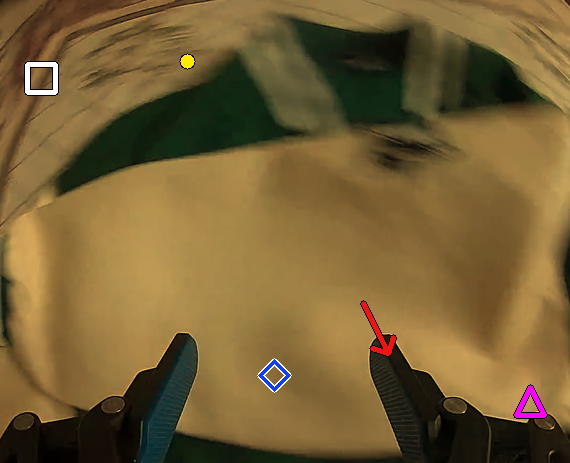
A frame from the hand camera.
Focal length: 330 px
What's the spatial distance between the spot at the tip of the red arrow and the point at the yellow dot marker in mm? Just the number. 301
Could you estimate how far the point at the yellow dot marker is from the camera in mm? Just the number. 277
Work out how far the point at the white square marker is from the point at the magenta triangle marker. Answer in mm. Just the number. 599
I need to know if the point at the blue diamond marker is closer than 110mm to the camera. No.
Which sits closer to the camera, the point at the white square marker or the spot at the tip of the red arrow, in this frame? spot at the tip of the red arrow
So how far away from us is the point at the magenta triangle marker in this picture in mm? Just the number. 142
